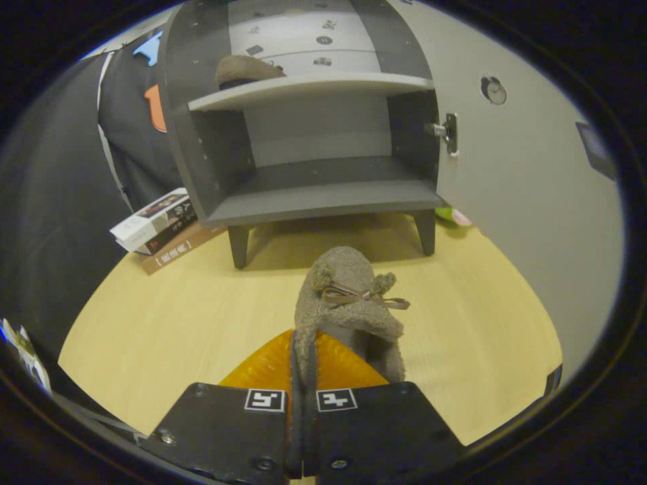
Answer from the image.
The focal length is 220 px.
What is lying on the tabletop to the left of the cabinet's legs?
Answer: A couple of books or flat boxes, stacked on each other.
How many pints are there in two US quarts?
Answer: Four pints.
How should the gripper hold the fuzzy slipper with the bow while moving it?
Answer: Gently, by its soft edge, without crushing it.
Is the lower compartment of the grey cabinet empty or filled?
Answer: The lower compartment is empty.
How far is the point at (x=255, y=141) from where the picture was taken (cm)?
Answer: approx. 44.8cm
